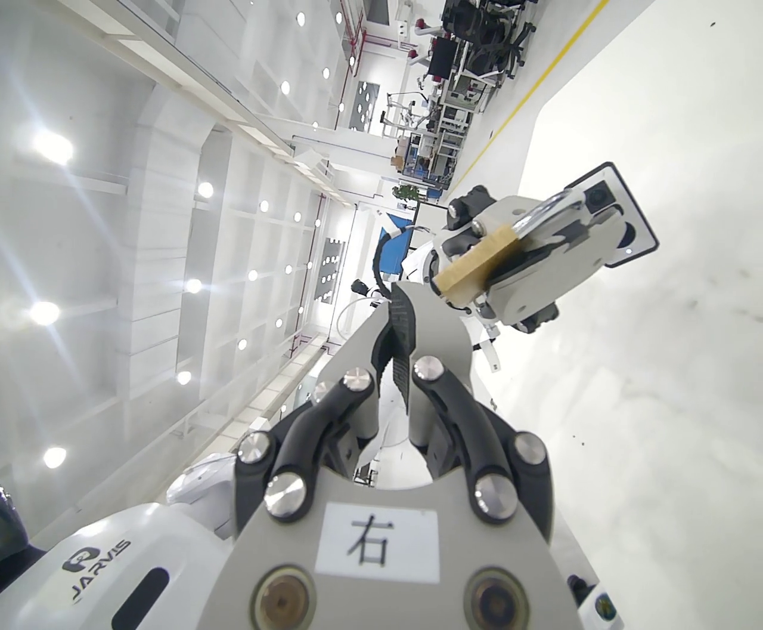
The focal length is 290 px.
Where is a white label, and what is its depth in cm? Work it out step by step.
Position in the image: (364, 541)
Opposite edges: (320, 538), (438, 547)
Size in the image = √((438 − 320)² + (547 − 538)²) = 118 px
True size ≈ 2.6 cm
Depth = focal length × true size ÷ size in the image = 290 × 2.6 ÷ 118 = 6.4 cm
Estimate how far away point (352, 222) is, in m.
7.106
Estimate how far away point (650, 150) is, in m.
0.276
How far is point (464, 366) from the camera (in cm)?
10.3
